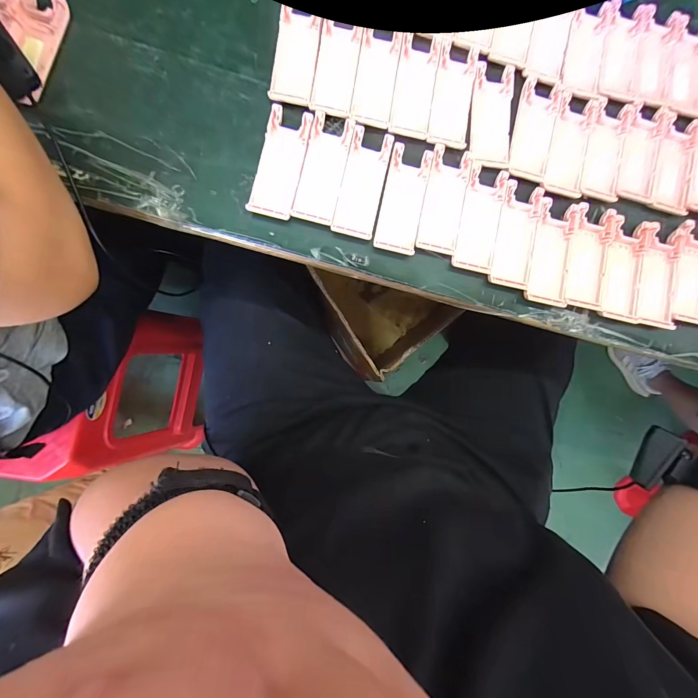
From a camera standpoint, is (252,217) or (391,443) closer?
(252,217)

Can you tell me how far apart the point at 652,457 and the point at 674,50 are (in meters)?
0.445

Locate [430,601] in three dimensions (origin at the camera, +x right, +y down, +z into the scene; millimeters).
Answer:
(53, 163, 206)

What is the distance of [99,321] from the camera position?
0.451 m

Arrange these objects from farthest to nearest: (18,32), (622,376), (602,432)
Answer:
(622,376) > (602,432) > (18,32)

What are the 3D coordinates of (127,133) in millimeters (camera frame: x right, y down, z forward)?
(-205, -200, 295)

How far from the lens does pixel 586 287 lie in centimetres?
32.0

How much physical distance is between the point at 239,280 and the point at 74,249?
0.218 metres

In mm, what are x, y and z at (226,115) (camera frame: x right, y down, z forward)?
(-118, -224, 305)

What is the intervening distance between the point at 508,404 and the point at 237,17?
55.1 centimetres

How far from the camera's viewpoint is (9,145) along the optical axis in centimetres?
21.0

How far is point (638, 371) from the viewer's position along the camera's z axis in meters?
1.003

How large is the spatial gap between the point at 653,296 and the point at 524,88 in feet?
0.819

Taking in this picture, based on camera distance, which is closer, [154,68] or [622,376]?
[154,68]

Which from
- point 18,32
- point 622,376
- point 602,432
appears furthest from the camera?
point 622,376

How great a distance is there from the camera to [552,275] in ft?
1.044

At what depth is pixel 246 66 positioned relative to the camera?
0.312 metres

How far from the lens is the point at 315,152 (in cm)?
30.3

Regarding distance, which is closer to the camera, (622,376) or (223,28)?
(223,28)

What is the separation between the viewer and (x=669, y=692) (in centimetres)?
19.0

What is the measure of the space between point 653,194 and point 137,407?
1.186 metres

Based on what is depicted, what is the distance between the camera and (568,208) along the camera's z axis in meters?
0.324

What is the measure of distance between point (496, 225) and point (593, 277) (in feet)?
0.369
